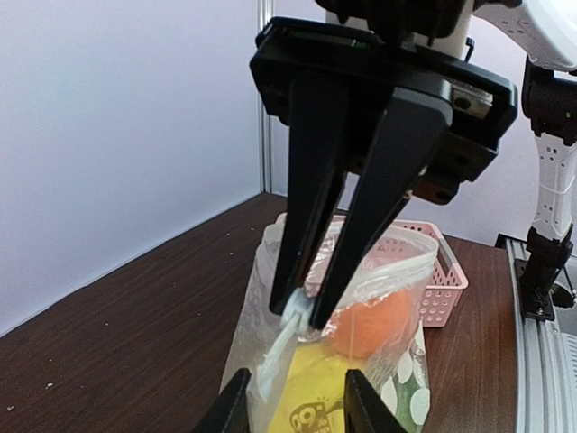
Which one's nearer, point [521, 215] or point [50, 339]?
point [50, 339]
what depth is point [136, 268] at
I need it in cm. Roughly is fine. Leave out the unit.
54
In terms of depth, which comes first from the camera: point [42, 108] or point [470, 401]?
point [470, 401]
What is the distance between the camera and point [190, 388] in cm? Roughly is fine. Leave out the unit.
31
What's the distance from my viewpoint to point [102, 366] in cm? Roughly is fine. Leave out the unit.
32
